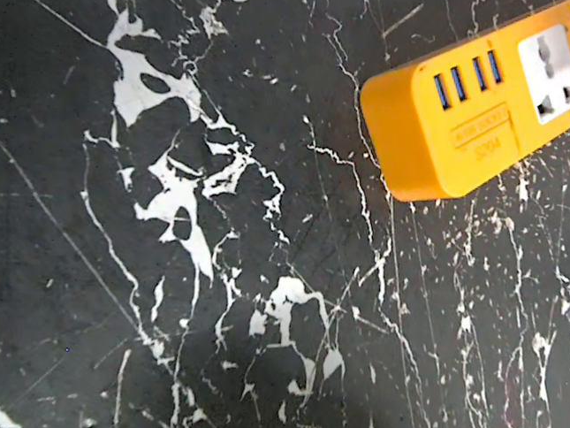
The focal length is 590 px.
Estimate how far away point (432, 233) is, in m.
0.248
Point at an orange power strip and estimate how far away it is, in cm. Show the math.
Location: (478, 104)
Edges: (484, 32), (532, 152)
Size in pixels = sqrt((532 - 484)**2 + (152 - 32)**2) = 129 px
True size ~ 4.9 cm
Distance = focal length * true size / size in pixels = 590 * 4.9 / 129 = 22.4 cm
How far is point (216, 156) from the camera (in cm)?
19.8
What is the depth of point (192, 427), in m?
0.186
